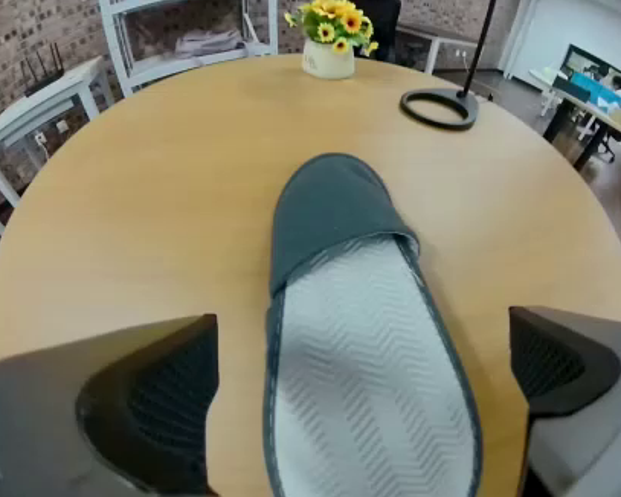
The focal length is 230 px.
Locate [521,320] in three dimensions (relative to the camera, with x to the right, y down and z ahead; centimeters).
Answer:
(10.1, 4.2, 8.5)

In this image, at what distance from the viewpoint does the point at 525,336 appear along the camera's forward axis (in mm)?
84

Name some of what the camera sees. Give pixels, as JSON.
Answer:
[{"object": "slipper", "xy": [359, 383]}]

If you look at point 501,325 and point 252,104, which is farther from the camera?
point 252,104

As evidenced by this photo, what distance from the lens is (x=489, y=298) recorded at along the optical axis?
167 millimetres

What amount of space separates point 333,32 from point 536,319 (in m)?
0.561

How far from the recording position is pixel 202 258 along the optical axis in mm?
211

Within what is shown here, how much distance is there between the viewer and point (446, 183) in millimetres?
242

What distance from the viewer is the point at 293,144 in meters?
0.290

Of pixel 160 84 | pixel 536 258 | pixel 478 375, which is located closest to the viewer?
pixel 478 375

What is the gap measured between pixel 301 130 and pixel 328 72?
0.869 ft

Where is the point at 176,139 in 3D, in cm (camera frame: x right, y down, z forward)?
(-21.2, -15.5, 31.5)

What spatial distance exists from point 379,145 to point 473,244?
185mm

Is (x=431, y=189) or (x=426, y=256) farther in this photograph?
(x=431, y=189)

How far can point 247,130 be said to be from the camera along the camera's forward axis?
1.021 feet

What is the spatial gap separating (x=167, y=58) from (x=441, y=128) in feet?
6.046

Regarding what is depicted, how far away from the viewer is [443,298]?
17.5cm

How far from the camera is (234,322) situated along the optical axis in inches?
7.14
